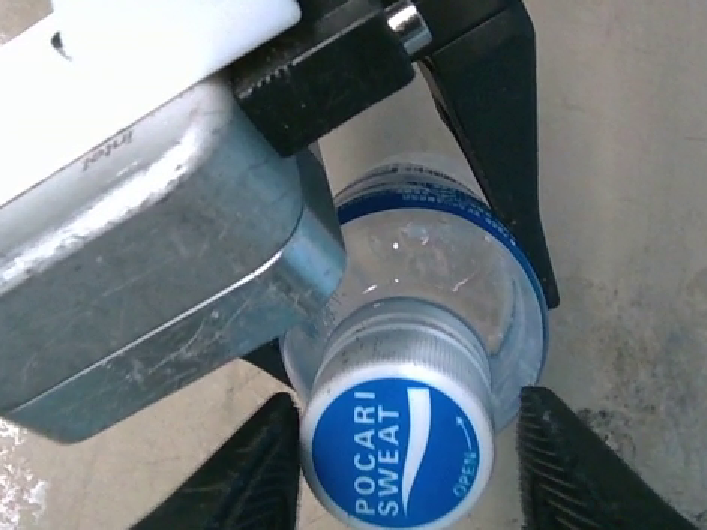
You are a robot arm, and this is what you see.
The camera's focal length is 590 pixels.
the blue-labelled bottle @ 440,269 along-axis offset from fingertips (m): 0.03
camera depth of the blue-topped cap @ 398,454 (m): 0.08
